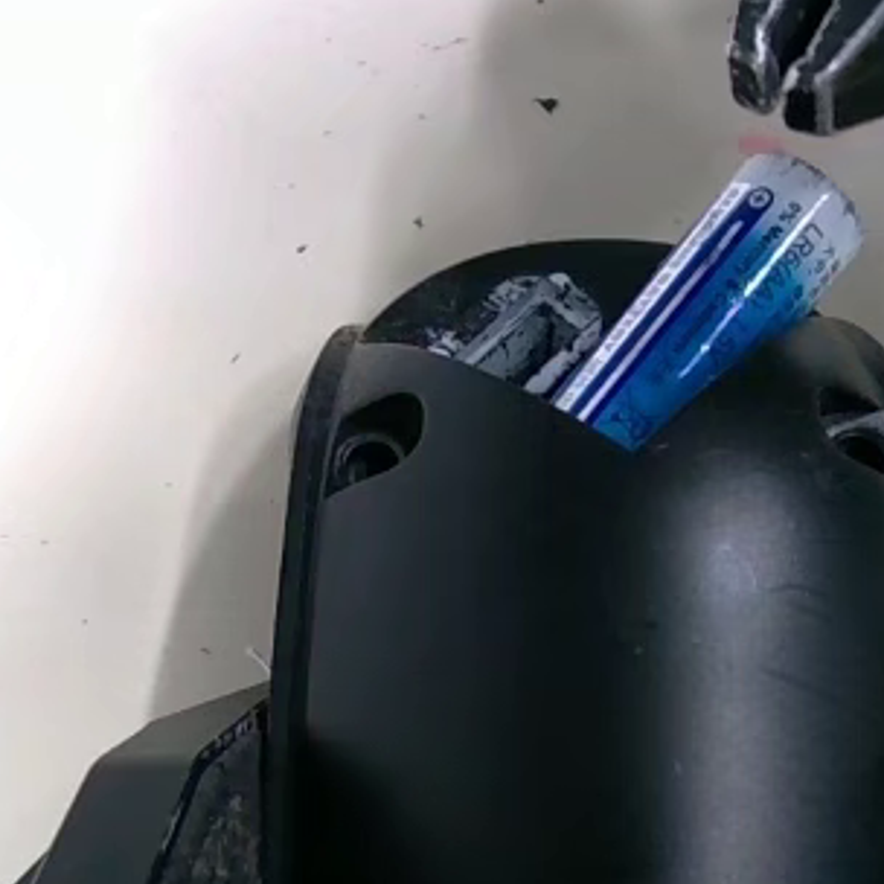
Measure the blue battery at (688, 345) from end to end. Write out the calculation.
Actual size ≈ 2.9 cm
Edge pixels: (612, 438), (827, 178)
Apparent size = √((827 − 612)² + (438 − 178)²) = 337 px
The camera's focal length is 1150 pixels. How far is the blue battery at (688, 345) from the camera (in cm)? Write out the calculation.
Distance from the camera = focal length × actual size / apparent size = 1150 × 2.9 / 337 = 9.9 cm
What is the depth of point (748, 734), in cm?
8.5
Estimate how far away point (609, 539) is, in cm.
9.0
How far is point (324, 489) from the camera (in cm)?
9.9
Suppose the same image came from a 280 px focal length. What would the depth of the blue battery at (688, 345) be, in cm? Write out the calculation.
Distance from the camera = focal length × actual size / apparent size = 280 × 2.9 / 337 = 2.4 cm
